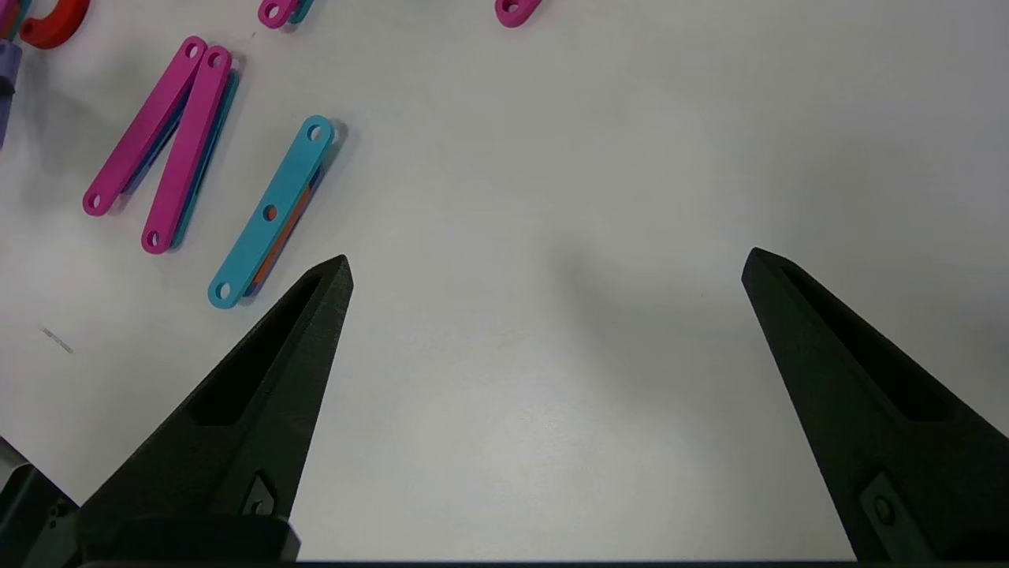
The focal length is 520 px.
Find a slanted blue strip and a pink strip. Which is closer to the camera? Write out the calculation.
Slanted blue strip: at (306, 152), depth ≈ 27.6 cm
Pink strip: at (135, 144), depth ≈ 31.2 cm
Depths: 27.6 < 31.2
Closer: slanted blue strip
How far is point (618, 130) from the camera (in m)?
0.24
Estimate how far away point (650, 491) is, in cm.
21.8
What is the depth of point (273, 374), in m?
0.08
